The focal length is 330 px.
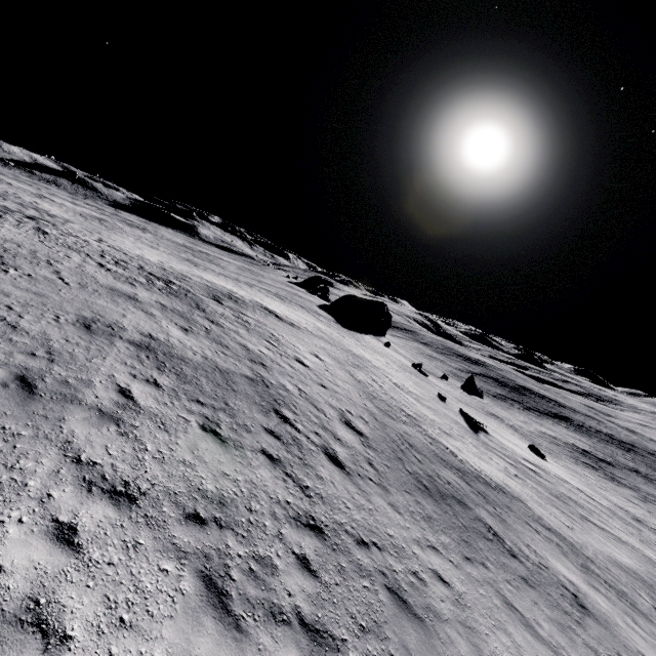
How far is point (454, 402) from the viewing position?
39.6m

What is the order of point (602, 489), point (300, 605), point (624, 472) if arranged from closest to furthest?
point (300, 605), point (602, 489), point (624, 472)

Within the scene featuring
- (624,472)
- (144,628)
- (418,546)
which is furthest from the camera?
(624,472)

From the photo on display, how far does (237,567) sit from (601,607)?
13.2 metres

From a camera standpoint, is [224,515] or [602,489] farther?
[602,489]

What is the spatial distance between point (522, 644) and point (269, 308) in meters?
27.0

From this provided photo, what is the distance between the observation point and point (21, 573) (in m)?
4.05

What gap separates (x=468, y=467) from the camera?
16.6 metres

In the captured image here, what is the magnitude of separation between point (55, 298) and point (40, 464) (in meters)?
8.43

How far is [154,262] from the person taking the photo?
89.7 feet

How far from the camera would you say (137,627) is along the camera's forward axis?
13.9ft

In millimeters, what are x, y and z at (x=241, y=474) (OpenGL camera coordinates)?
(-2081, -3509, -7879)

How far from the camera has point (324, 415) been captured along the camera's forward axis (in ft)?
43.5

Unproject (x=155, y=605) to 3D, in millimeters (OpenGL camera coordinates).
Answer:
(-2404, -3860, -4566)

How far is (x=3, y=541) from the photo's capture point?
13.9 feet

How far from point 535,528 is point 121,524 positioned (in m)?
16.2

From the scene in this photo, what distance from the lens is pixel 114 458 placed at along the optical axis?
6324 mm

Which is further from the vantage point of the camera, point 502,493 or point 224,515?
point 502,493

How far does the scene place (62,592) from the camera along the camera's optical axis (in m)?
4.11

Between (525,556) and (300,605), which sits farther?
(525,556)

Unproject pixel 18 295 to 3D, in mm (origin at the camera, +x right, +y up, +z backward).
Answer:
(-9864, 1031, -10469)

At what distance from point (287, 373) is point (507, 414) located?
59.0 metres

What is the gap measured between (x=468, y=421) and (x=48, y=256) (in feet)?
109
